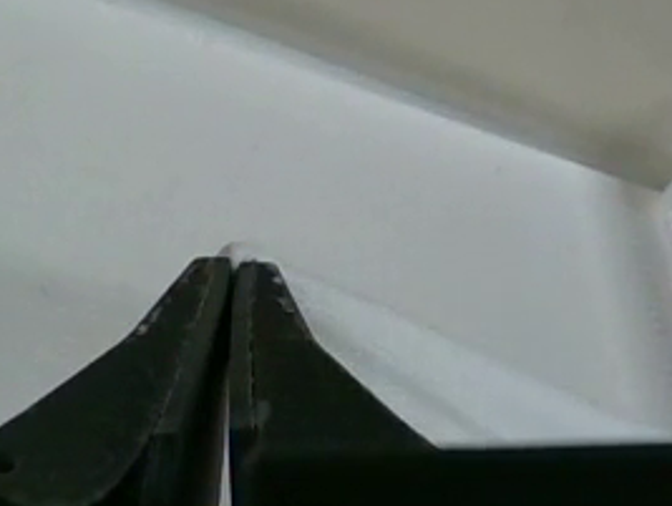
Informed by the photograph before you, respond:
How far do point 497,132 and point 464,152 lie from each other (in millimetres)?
50

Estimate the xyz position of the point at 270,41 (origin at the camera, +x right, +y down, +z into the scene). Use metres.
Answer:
(-0.046, -0.147, 0.672)

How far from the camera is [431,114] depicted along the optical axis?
2.423 ft

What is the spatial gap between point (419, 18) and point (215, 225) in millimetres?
225

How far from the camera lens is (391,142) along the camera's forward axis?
2.291 ft

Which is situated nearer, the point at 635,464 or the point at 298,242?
the point at 635,464

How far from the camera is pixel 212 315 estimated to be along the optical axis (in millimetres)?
120

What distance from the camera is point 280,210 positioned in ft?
2.01

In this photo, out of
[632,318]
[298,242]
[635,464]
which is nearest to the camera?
[635,464]

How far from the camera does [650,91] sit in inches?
30.77

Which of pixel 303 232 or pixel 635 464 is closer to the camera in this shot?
pixel 635 464

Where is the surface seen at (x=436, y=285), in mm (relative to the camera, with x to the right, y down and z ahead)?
(65, 21, 660)

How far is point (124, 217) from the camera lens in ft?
1.78

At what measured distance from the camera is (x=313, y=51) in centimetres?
69.0

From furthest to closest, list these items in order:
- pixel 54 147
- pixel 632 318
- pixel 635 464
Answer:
1. pixel 632 318
2. pixel 54 147
3. pixel 635 464

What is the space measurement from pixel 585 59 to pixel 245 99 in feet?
0.88

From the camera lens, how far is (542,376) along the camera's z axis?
26.69 inches

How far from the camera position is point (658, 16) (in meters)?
0.70

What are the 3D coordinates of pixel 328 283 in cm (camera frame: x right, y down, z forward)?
(-0.5, 1.7, 58.7)

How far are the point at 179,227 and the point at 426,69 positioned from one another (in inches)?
10.40

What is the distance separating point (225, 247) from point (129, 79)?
0.12 metres

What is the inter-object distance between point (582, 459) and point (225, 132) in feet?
1.94
